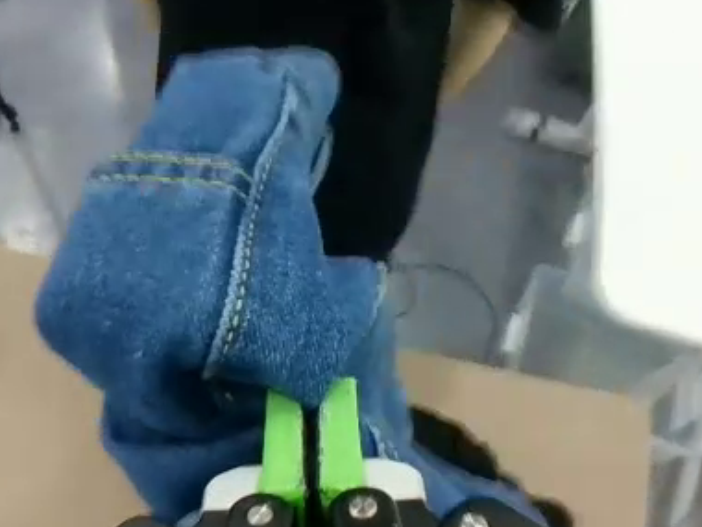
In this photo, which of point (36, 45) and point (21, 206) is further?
point (36, 45)

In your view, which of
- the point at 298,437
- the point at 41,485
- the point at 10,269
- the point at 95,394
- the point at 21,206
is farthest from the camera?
the point at 21,206

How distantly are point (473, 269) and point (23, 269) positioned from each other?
128.8 centimetres

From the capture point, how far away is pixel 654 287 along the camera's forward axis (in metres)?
0.77

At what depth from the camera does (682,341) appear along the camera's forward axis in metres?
0.75

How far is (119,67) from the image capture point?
1.97 meters

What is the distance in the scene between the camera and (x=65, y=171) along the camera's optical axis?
176.5 cm

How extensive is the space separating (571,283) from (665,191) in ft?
2.65

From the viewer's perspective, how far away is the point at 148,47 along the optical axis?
2023mm

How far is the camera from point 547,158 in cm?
199.3

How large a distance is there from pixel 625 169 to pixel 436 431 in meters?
0.54

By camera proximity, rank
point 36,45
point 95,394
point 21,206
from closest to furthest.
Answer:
point 95,394, point 21,206, point 36,45

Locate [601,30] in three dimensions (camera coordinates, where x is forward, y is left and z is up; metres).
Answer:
(1.020, -0.416, 0.386)

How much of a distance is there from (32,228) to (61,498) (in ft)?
4.19

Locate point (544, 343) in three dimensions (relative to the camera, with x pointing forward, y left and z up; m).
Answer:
(1.576, -0.467, -0.192)

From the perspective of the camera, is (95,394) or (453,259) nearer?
(95,394)

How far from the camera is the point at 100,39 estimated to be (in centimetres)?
202.6

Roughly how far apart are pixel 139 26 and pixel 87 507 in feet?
6.11

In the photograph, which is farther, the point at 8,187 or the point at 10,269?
the point at 8,187

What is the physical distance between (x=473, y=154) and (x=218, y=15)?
1.48m

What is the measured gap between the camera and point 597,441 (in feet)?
2.16

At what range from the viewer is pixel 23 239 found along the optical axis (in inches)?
64.87

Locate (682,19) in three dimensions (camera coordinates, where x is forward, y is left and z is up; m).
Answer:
(1.073, -0.608, 0.445)
